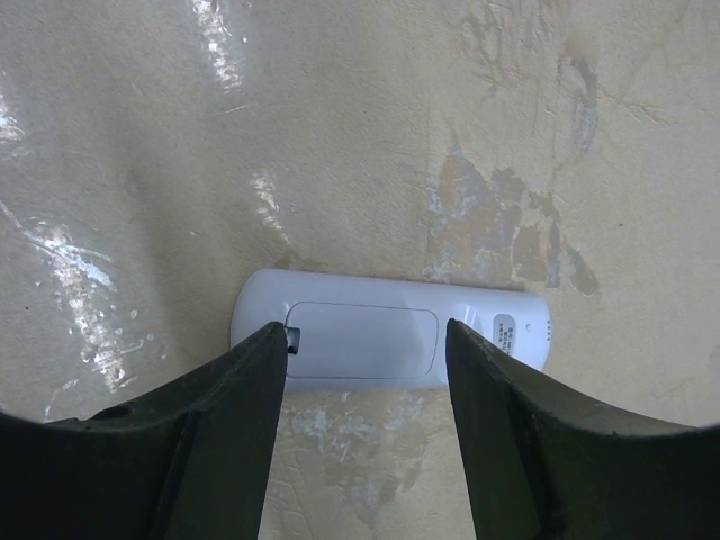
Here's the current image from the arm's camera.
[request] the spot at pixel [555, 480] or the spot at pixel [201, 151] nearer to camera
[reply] the spot at pixel [555, 480]
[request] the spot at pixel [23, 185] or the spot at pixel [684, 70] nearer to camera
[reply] the spot at pixel [23, 185]
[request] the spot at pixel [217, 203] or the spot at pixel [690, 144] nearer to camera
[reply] the spot at pixel [217, 203]
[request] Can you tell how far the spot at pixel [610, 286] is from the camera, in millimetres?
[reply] 241 mm
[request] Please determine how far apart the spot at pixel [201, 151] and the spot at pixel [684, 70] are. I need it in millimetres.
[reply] 253 mm
